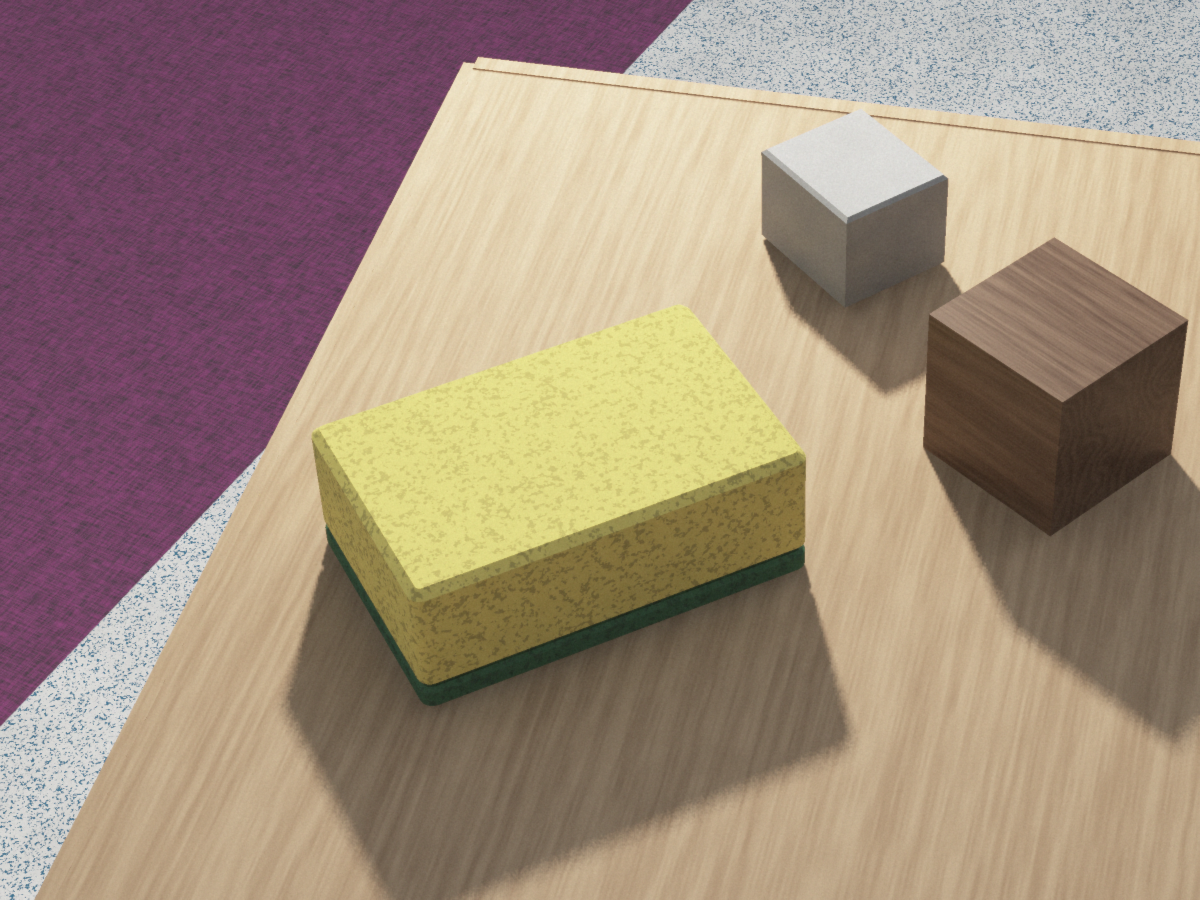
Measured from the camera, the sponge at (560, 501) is 60.9 cm away.
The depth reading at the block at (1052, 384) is 62.1 cm.
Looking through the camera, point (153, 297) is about 266.1 cm away.
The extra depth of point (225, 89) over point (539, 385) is 227.2 cm.
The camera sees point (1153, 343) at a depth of 63.0 cm.
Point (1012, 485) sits 64.7 cm from the camera.
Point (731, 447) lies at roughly 61.9 cm from the camera.
